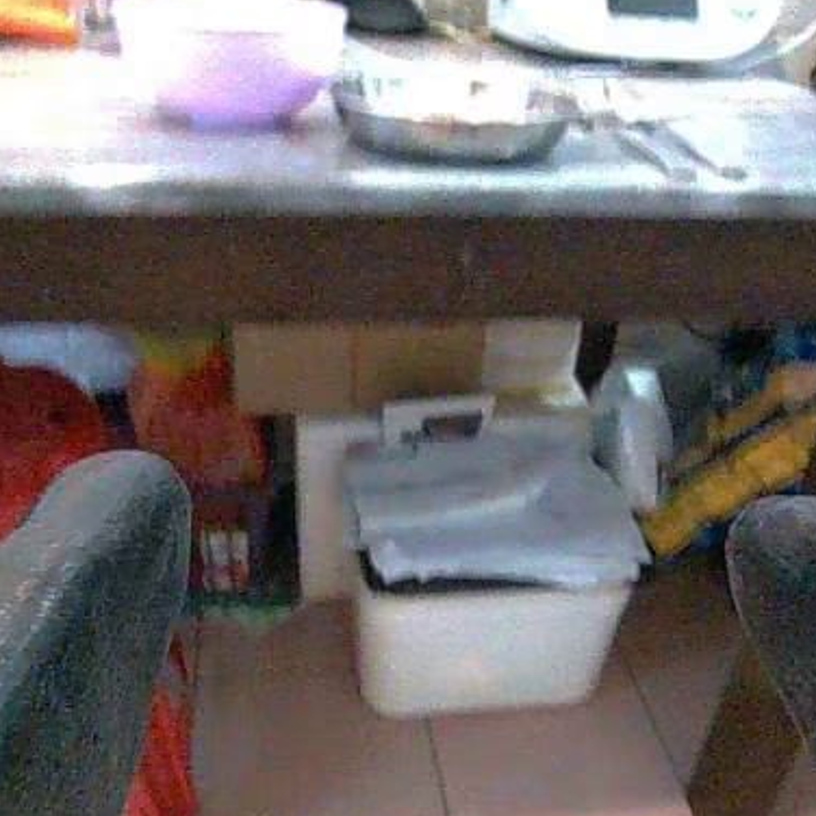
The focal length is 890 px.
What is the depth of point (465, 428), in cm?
110.4
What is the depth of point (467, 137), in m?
0.49
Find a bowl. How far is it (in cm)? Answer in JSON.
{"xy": [231, 64], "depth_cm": 51.3}
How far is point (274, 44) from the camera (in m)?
0.51
